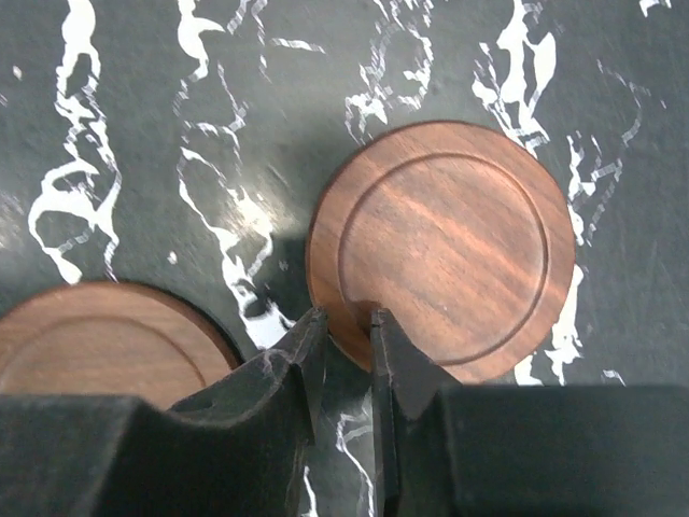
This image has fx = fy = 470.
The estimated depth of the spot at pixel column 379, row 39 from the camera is 0.149 m.
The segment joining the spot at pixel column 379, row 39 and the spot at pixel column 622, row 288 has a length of 0.121 m.
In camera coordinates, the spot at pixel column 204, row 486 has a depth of 0.054 m.
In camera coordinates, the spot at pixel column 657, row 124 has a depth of 0.155 m.
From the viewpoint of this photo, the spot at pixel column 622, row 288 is 0.162 m away.
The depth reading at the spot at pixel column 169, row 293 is 0.155 m.
